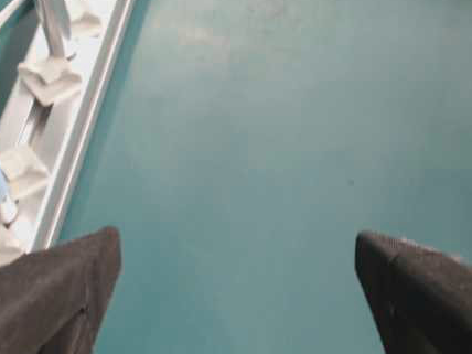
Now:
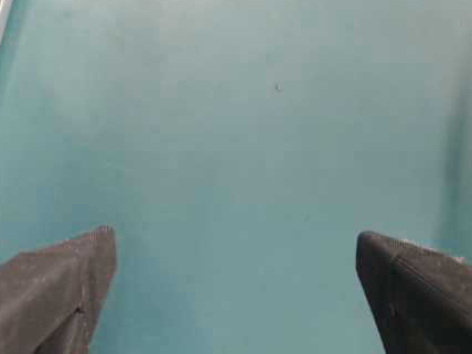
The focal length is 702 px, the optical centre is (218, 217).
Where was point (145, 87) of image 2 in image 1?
[228, 176]
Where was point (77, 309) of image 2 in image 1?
on the gripper
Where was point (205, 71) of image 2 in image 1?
[286, 163]
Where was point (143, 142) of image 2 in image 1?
[225, 229]
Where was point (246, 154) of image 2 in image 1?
[323, 247]
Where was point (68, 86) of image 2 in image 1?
[156, 170]
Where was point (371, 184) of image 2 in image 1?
hidden
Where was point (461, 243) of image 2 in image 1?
out of view
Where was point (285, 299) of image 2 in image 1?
out of view
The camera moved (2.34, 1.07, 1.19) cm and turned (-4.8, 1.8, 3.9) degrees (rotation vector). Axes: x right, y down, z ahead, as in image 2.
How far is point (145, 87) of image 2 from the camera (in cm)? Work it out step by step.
In image 1: (228, 176)
Lens distortion: small
Without the rotation = (228, 176) rotated by (4.8, -1.8, -3.9) degrees = (201, 117)
Parallax in x = 201 − 145 = 56 px
Pixels from centre = 201 − 218 = -17 px
Depth = (focal length × move right − pixels from centre × move ahead) ÷ parallax = (702 × 2.34 − (-17) × 1.19) ÷ 56 = (1642.68 − (-20.23)) ÷ 56 = 1662.91 ÷ 56 = 29.7 cm
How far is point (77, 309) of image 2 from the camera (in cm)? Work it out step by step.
In image 1: it moves with the camera, so can't triangulate
Depth ≈ 14.1 cm
